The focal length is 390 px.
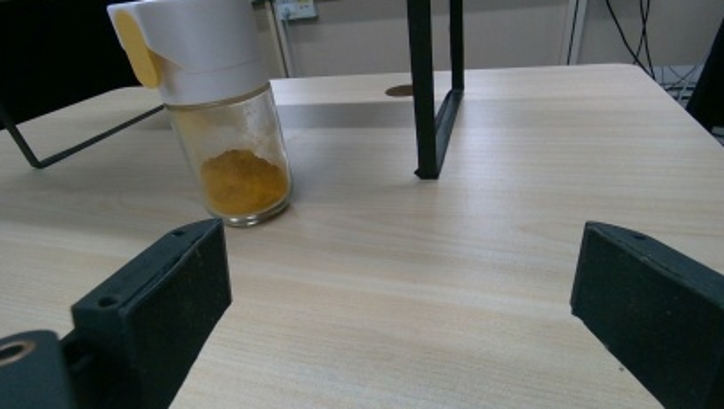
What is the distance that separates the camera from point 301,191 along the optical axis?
0.33 meters

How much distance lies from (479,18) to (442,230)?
1.37m

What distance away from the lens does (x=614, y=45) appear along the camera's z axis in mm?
1318

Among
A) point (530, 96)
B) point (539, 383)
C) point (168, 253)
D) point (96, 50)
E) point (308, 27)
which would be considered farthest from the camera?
point (308, 27)

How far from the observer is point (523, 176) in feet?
1.02

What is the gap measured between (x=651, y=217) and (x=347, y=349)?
0.21m

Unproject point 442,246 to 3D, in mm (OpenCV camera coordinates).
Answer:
(51, 27, 248)

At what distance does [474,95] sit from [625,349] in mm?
459

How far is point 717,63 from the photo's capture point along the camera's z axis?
3.155ft

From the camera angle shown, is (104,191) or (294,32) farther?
(294,32)

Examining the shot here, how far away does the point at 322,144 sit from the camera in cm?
41.1

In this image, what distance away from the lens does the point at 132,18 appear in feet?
0.73

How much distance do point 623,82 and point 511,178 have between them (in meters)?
0.29

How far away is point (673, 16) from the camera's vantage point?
48.44 inches

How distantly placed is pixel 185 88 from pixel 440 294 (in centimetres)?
20.2

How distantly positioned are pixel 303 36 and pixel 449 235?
161.2cm

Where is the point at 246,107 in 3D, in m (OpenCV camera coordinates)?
(-0.079, -0.066, 0.264)

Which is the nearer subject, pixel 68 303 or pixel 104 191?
pixel 68 303

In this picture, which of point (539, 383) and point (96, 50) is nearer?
point (539, 383)

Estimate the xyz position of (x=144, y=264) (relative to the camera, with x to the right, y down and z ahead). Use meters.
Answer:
(-0.040, 0.011, 0.071)

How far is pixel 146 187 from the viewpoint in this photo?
0.37 meters

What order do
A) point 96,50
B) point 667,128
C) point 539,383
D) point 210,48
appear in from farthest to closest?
1. point 96,50
2. point 667,128
3. point 210,48
4. point 539,383

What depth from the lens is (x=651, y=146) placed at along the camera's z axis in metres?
0.33
